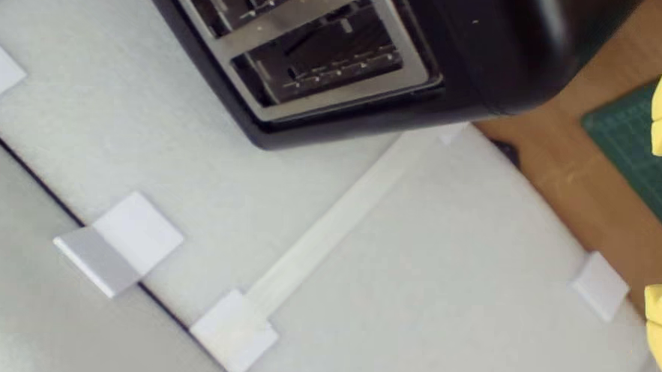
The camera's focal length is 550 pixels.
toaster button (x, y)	not in this picture
pixel of the toaster	(x=488, y=32)
Euclidean distance point (x=259, y=168) to point (x=372, y=233)	15 cm
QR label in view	N
estimated depth of point (x=300, y=337)	59 cm
